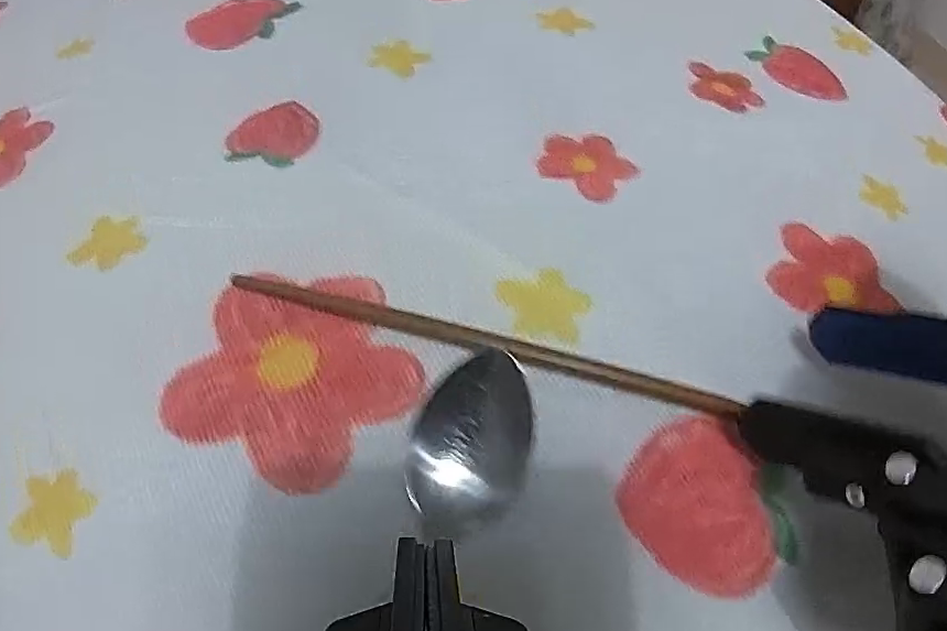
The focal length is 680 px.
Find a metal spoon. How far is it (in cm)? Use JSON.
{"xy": [471, 434], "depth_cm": 15.2}
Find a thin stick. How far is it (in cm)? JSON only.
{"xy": [399, 321], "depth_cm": 18.7}
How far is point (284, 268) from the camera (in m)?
0.199
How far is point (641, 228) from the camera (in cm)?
20.9
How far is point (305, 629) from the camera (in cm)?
14.8
